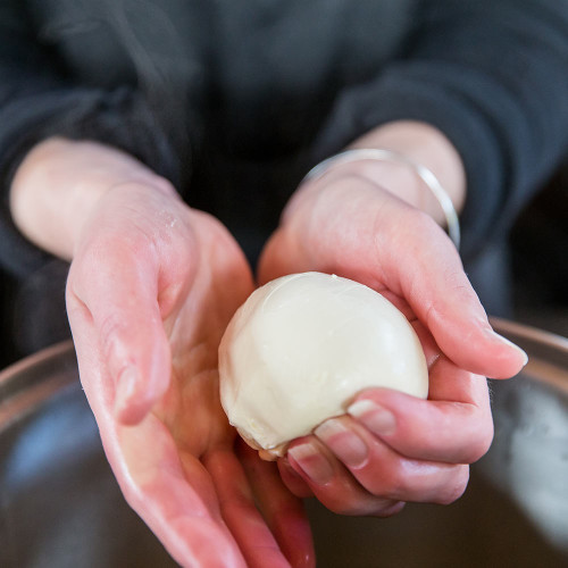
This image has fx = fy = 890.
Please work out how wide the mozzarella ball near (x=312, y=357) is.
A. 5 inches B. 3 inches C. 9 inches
B
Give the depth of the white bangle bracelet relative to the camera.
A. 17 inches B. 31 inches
A
